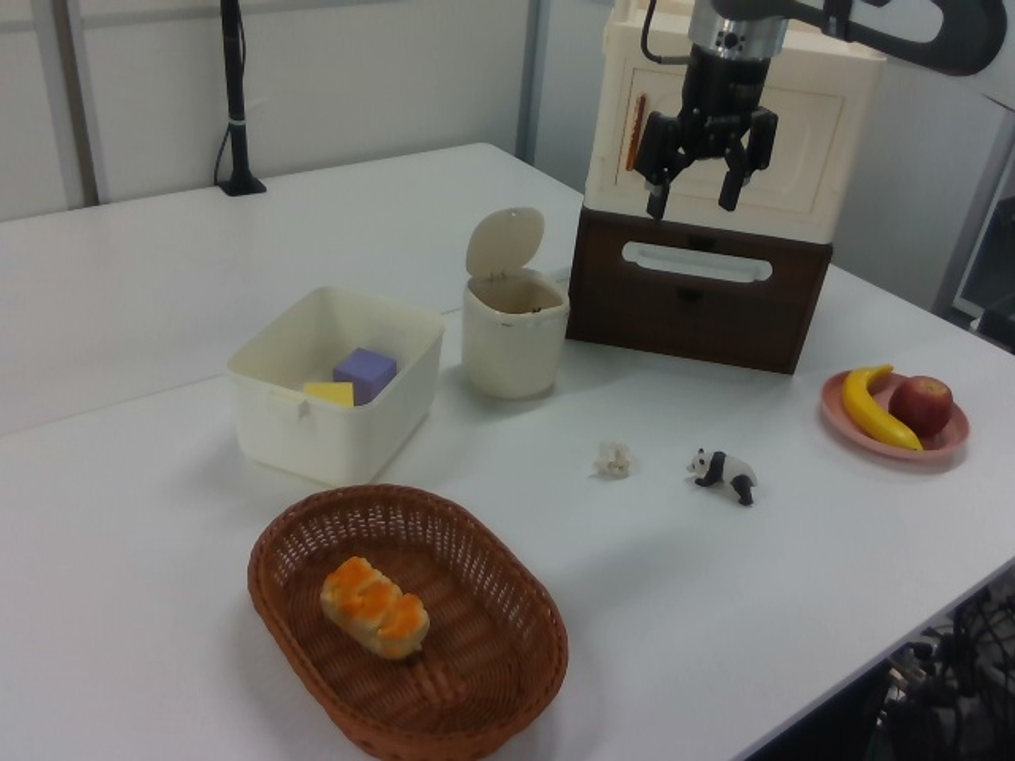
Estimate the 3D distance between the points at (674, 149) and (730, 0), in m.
0.23
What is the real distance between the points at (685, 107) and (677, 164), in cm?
5.4
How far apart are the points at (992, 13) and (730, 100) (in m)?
0.31
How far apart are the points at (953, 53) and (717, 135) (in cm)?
32.6
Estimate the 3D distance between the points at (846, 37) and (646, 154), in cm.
28.2
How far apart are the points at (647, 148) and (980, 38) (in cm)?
35.7
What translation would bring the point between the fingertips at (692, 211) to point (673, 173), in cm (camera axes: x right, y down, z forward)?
-2.9, -2.8, -5.5
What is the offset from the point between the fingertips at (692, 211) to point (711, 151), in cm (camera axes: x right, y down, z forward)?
0.9, -5.1, -4.9
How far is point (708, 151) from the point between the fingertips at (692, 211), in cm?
7.2
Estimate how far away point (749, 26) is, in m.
0.85
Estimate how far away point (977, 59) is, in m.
0.63
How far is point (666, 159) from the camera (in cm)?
95.9
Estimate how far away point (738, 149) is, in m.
0.96
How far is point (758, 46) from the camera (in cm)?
86.7
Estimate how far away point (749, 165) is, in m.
0.98
